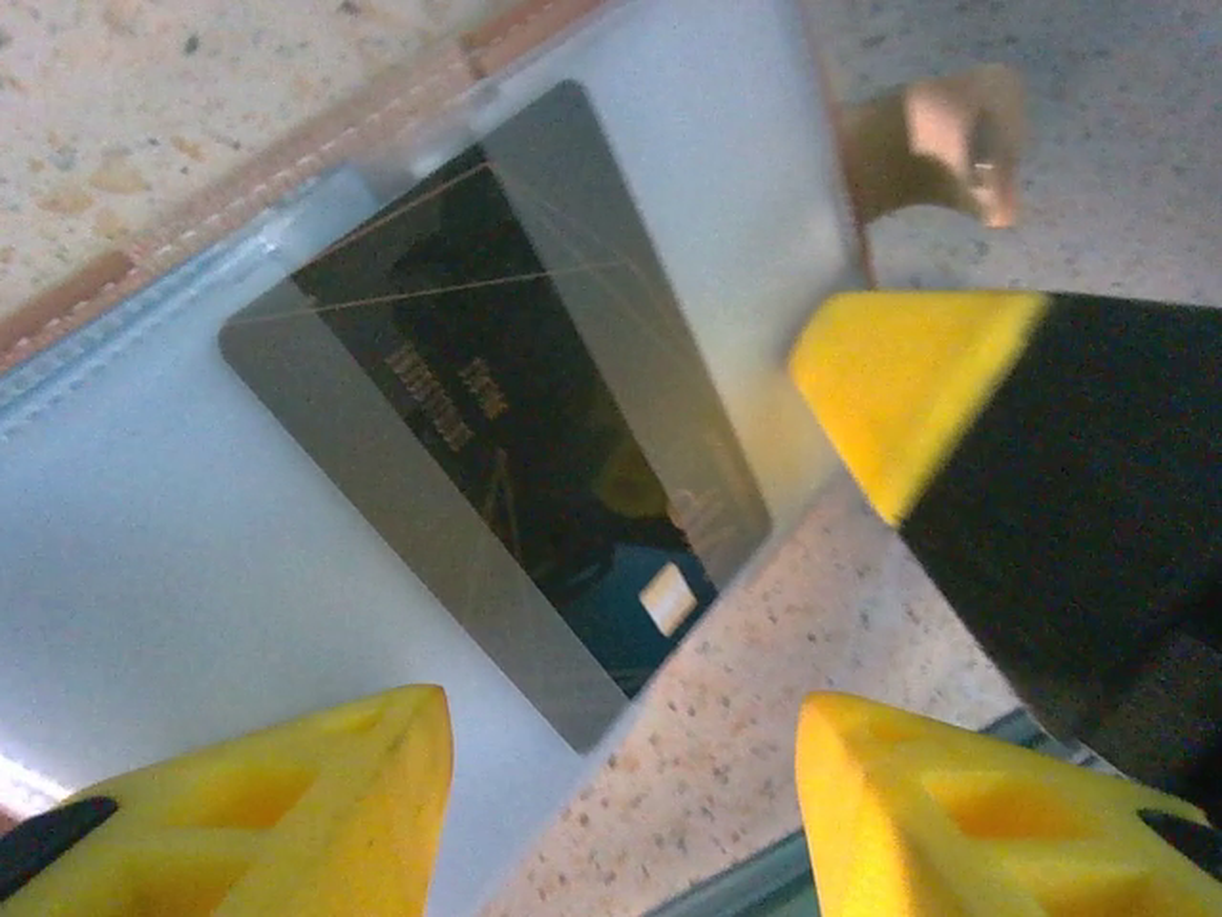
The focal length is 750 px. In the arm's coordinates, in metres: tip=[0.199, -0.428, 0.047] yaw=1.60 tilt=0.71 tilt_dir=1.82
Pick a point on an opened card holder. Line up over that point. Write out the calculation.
Opened card holder: at (174, 554)
Spot straight below the gripper: (525, 653)
Offset right in the picture ≈ -0.041 m
Offset up in the picture ≈ 0.029 m
Picture right, in the arm's axes = (cos(yaw), sin(yaw)) = (cos(1.60), sin(1.60)) = (-0.029, 1.000)
Picture up, in the arm's axes = (-sin(yaw), cos(yaw)) = (-1.000, -0.029)
Move = offset right × picture right + offset up × picture up = -0.041 × (-0.029, 1.000) + 0.029 × (-1.000, -0.029) = (-0.028, -0.042) m
Target = tip + move = (0.199, -0.428) + (-0.028, -0.042) = (0.171, -0.470) m
Length of the move = √((-0.028)² + (-0.042)²) = 0.050 m
Lined up before moving (within 0.02 m)? 0.050 ≥ 0.02, so no
